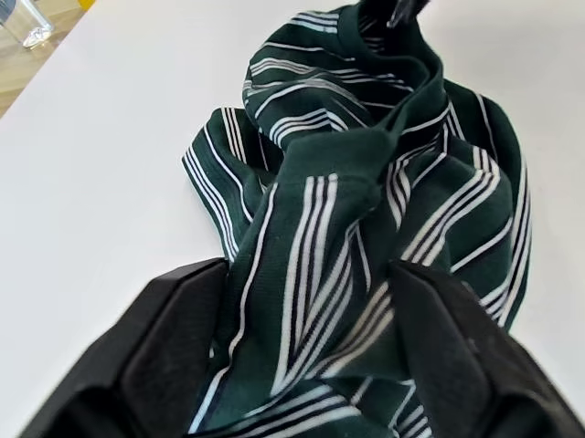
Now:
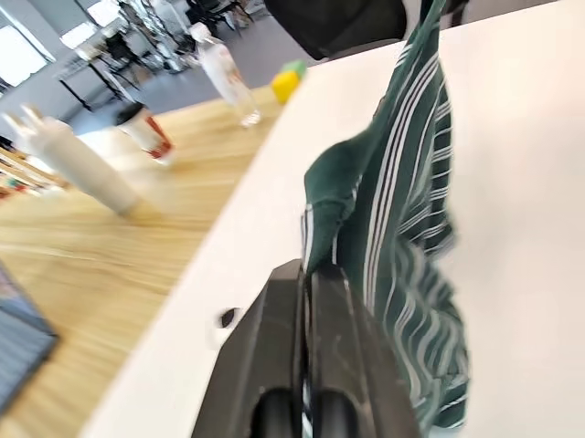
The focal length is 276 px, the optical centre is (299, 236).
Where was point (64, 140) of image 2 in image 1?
out of view
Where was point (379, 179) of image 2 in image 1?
moved
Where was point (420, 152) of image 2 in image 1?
moved
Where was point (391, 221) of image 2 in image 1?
moved
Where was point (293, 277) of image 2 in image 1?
on the gripper
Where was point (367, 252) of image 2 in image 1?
moved
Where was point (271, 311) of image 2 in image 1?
on the gripper
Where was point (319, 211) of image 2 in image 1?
moved
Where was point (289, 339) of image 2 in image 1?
on the gripper
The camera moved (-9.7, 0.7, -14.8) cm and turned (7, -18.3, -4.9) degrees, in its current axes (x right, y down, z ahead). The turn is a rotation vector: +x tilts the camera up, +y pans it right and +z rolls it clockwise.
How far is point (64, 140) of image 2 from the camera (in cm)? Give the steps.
Match in image 1: out of view, so can't triangulate
Depth by eye ~ 54.2 cm
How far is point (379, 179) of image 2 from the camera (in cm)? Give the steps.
Match in image 1: it moved, so can't triangulate
Depth by eye ~ 10.5 cm
